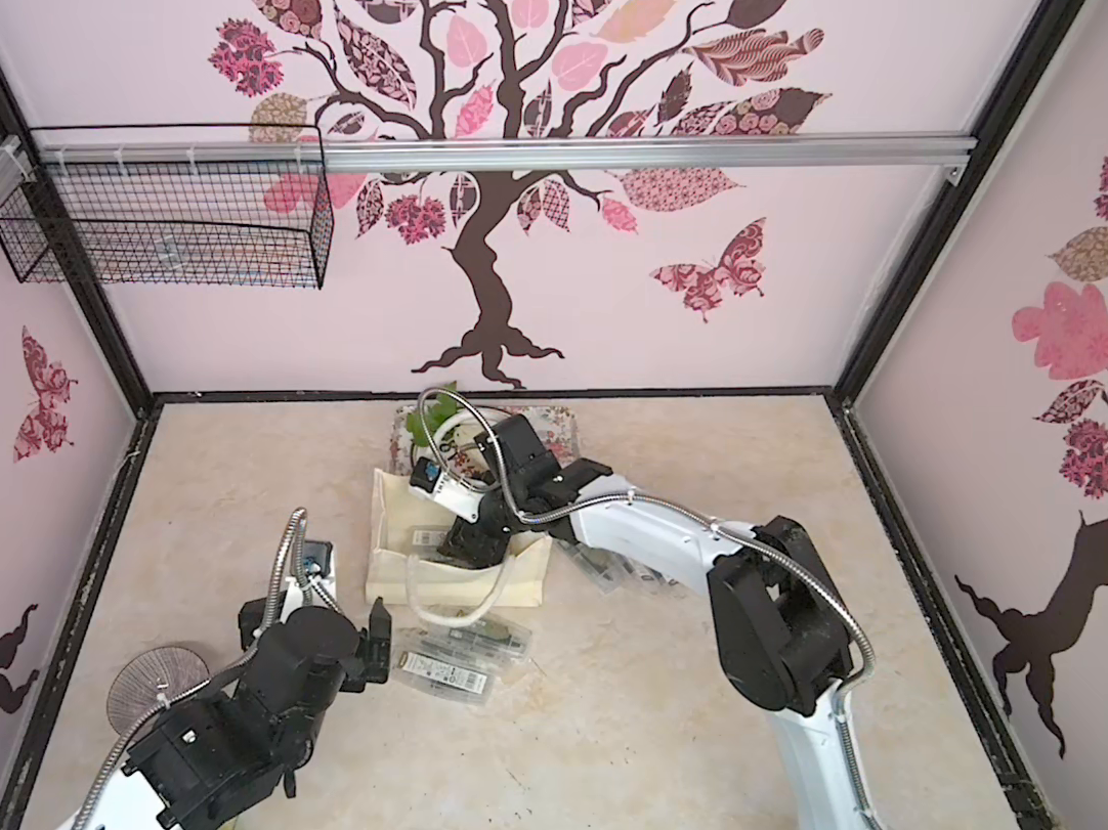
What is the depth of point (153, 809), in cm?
48.4
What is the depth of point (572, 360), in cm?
123.3
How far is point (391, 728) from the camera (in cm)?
88.5
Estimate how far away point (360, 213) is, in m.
1.034
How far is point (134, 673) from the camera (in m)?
0.879
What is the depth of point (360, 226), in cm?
105.0
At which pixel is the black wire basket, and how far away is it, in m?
(91, 216), 0.977 m
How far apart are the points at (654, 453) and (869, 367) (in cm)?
39.2
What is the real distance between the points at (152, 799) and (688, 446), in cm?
91.9
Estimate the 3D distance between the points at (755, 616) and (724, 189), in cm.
69.3
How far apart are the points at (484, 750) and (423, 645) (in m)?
0.144
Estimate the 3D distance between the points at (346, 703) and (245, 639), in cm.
26.6
